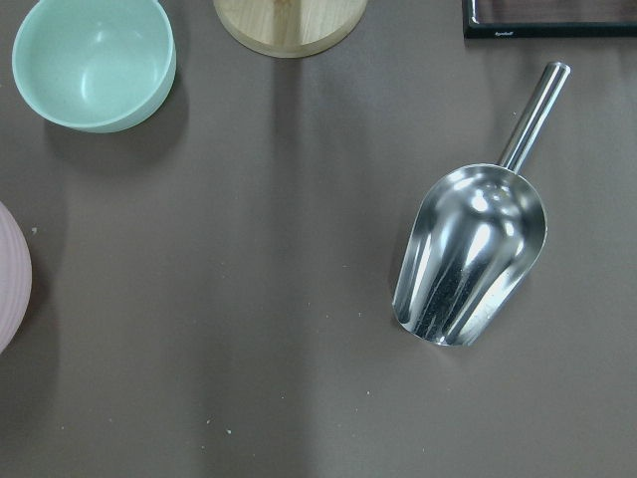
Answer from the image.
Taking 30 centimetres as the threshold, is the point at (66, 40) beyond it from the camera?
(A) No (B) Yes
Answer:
(B) Yes
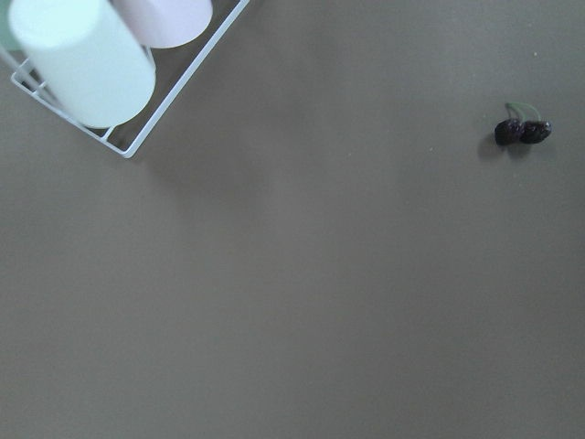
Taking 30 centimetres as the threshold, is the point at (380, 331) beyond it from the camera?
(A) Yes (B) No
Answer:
(A) Yes
